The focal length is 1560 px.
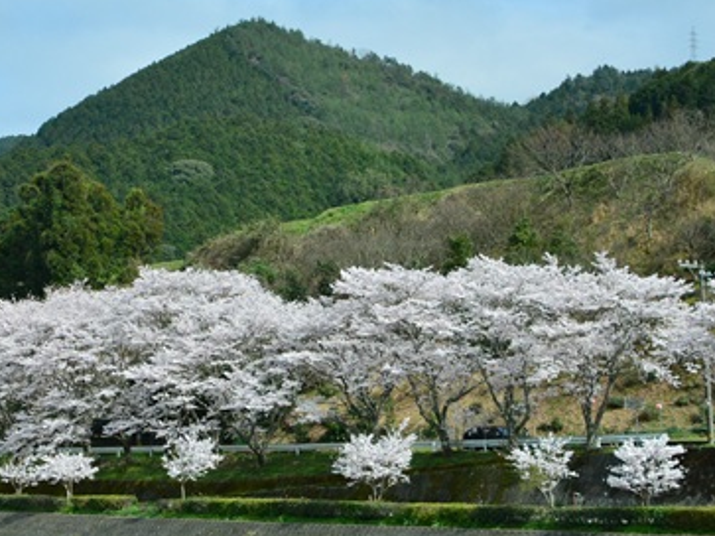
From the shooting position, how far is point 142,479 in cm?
6678

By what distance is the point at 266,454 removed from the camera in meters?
64.1

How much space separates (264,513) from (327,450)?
826 cm

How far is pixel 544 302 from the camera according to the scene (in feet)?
171

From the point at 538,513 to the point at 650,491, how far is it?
3085 mm

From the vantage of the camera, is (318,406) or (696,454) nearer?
(696,454)

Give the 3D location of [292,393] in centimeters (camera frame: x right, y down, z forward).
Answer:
(-265, 502, 6301)

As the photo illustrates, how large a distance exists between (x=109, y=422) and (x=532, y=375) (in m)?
25.8

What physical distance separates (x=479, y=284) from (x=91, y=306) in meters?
26.3

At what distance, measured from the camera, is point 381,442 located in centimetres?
5486

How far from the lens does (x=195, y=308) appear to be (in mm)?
69137

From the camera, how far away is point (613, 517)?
42103mm

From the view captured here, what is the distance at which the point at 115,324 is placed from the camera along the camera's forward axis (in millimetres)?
70113

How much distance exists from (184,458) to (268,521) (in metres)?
7.98

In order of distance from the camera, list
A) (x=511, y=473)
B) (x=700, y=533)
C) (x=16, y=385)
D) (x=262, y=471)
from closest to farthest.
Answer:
(x=700, y=533) → (x=511, y=473) → (x=262, y=471) → (x=16, y=385)

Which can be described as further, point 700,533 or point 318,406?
point 318,406

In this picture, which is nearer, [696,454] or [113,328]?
[696,454]

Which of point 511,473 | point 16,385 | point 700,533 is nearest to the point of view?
point 700,533

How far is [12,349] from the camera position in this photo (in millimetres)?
73248

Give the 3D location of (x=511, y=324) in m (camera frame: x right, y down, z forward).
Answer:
(5.08, 1.86, 52.92)

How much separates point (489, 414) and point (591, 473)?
22.8m

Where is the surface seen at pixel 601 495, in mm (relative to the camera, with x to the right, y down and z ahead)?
(7138, 6682, 47312)

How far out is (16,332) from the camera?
7513 centimetres
